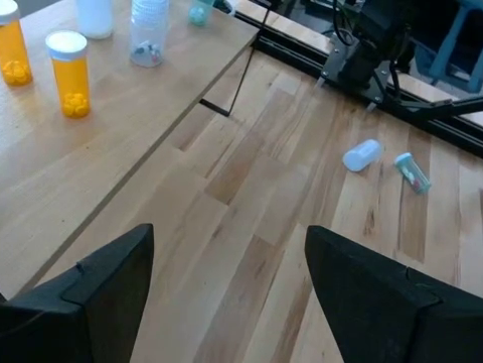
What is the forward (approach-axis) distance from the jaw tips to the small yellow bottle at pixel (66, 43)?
about 139 mm

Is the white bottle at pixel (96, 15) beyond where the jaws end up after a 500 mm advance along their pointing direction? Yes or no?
no

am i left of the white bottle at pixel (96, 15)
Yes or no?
no

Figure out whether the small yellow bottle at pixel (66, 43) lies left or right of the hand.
left

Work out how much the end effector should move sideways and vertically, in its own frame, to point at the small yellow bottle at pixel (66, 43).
left by 104 mm, up by 70 mm

